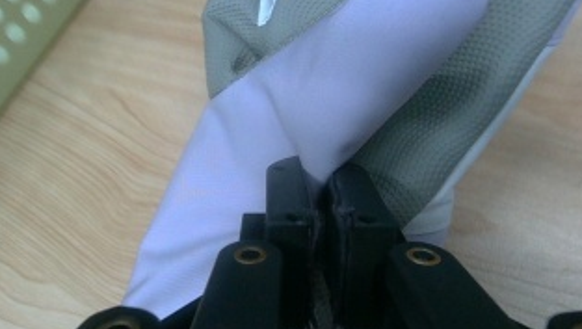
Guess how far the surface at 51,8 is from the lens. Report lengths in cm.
23.0
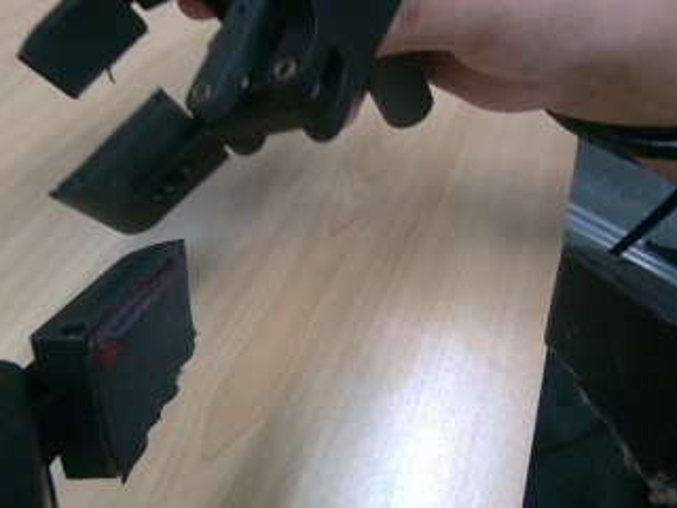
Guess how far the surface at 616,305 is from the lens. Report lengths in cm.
7.7
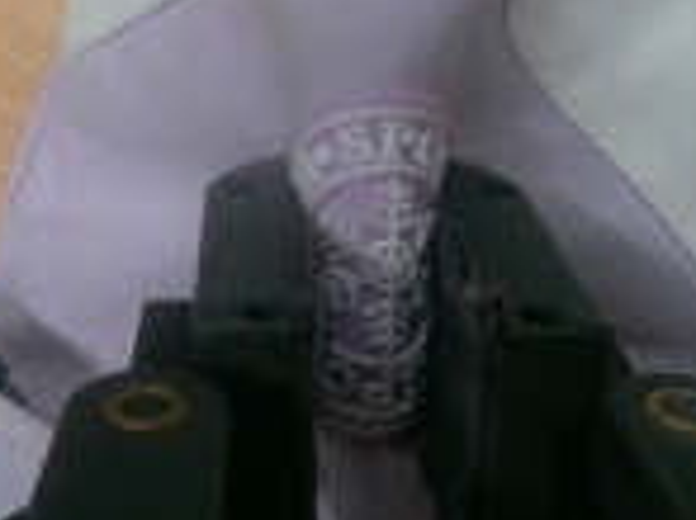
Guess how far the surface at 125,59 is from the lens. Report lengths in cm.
11.3
